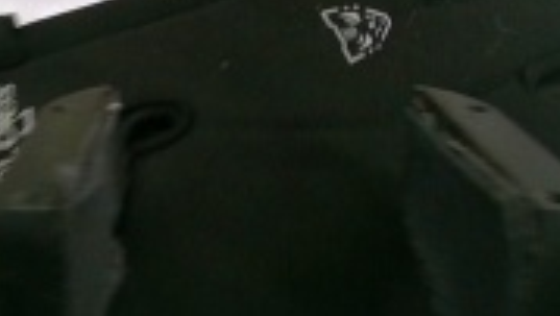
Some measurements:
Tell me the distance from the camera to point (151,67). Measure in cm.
13.2
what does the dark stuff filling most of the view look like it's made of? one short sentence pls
It looks like black fabric, though the image is too dark and blurry to be sure.
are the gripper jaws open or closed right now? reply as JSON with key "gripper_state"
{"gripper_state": "open"}
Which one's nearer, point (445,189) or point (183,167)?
point (445,189)
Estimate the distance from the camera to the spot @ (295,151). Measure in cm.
11.8
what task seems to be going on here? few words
Possibly handling a black cloth item
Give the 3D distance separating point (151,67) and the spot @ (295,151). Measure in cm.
3.5
